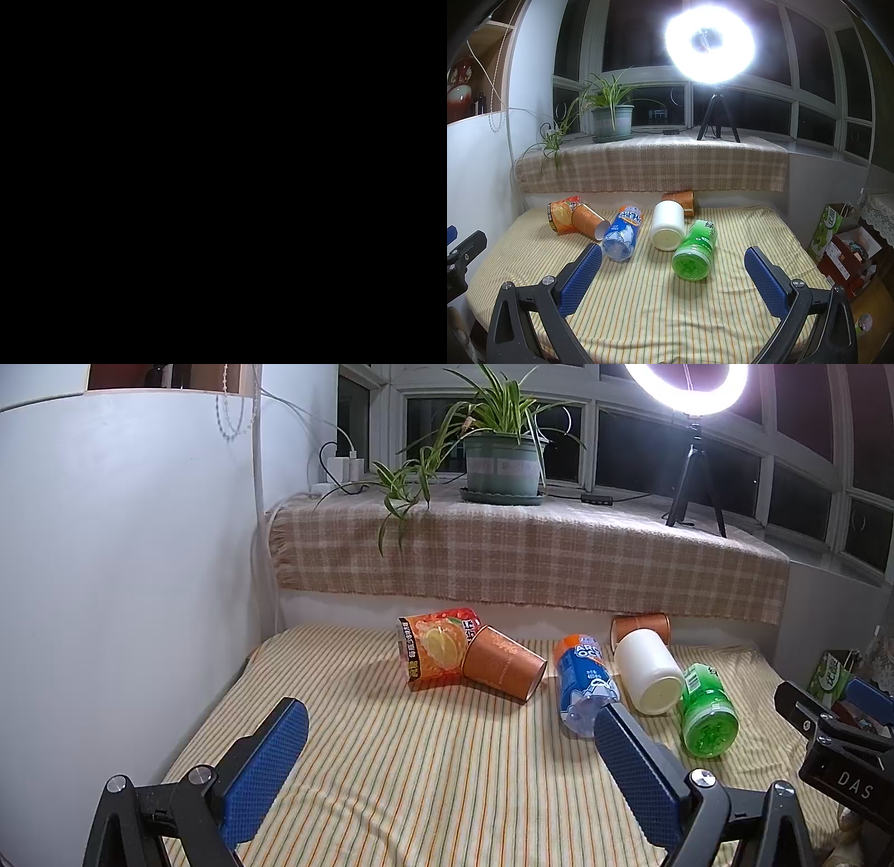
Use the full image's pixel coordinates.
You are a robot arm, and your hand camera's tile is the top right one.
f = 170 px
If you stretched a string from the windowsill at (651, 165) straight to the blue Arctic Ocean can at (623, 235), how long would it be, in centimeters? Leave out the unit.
21.4

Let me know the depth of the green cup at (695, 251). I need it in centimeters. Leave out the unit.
25.5

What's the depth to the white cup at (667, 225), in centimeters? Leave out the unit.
32.2

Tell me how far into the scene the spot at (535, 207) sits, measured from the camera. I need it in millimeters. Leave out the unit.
500

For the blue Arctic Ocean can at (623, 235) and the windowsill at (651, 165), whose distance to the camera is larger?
windowsill

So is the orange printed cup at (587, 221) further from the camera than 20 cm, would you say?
yes

